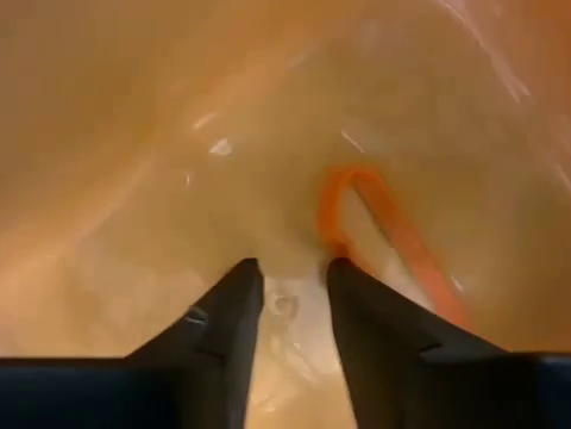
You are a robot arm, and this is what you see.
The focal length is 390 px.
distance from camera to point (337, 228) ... 0.111 metres
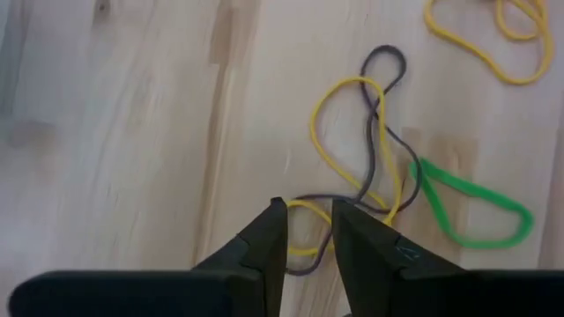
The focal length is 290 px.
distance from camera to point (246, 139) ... 0.152 metres
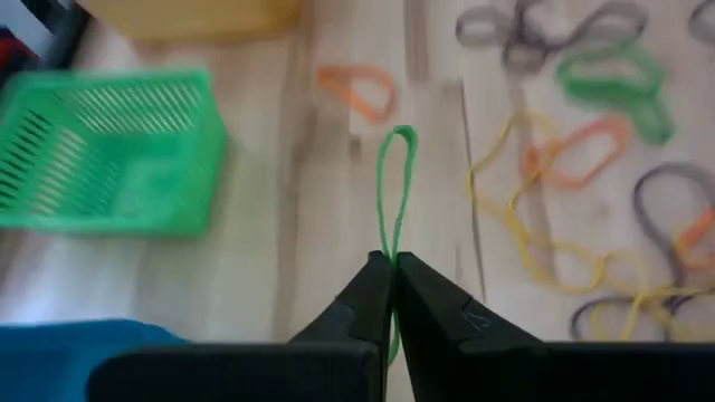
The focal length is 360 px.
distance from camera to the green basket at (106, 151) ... 0.294 metres
